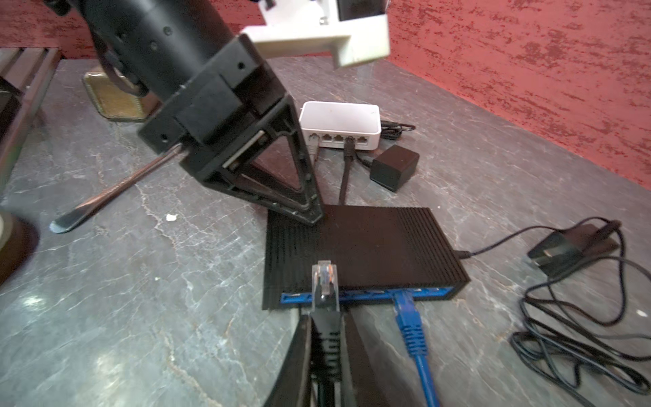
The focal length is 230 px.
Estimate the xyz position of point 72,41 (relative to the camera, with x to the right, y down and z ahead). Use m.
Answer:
(-0.451, -0.264, 0.412)

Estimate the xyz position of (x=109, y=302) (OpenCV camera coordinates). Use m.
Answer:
(-0.133, 0.062, 0.143)

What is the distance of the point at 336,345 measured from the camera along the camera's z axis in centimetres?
8.6

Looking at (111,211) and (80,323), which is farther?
(111,211)

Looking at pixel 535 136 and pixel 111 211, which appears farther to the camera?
pixel 535 136

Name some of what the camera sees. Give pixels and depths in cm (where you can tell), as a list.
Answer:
- black switch [359, 243]: 16.4 cm
- bench [141, 282]: 15.5 cm
- blue cable [409, 317]

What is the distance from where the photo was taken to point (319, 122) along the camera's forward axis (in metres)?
0.291

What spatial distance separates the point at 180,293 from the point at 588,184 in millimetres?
511

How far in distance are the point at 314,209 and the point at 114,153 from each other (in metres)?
0.230

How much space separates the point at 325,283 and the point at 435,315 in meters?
0.112

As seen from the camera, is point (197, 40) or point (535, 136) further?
point (535, 136)

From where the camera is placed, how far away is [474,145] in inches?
14.38

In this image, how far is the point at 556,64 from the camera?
15.91 inches

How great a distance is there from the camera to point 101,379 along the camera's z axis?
0.119 metres

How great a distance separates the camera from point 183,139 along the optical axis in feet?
0.363

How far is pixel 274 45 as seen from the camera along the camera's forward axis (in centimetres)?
12.4

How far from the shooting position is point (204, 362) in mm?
129

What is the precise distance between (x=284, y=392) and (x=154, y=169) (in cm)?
24.6
